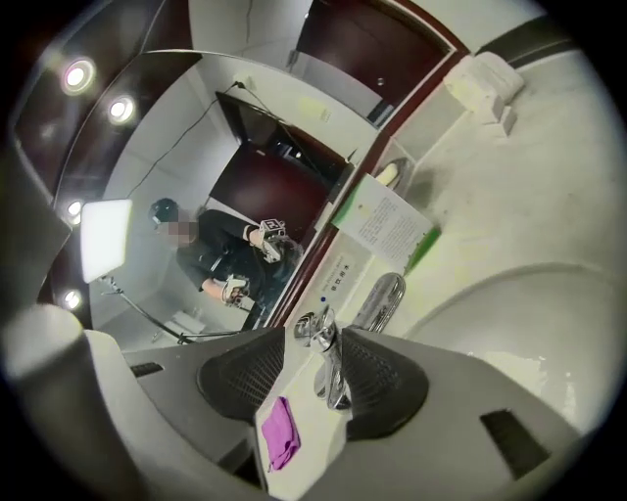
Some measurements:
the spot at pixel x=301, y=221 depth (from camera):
1589 millimetres
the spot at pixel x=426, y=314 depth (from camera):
154 millimetres
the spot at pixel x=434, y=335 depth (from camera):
143 millimetres
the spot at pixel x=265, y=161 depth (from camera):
1412 millimetres
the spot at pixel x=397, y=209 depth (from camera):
193 millimetres
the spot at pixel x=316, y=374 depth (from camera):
252 millimetres
